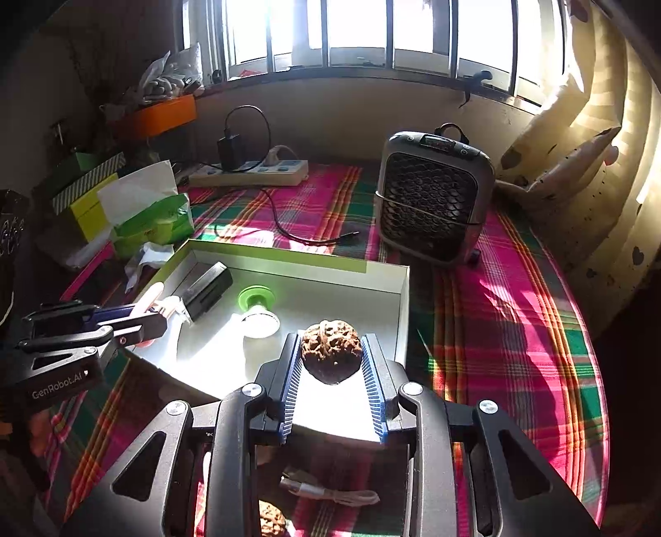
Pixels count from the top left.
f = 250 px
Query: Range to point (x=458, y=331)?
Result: The range from the camera to point (x=458, y=331) is 204 millimeters.
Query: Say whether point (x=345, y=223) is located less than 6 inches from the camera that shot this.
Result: No
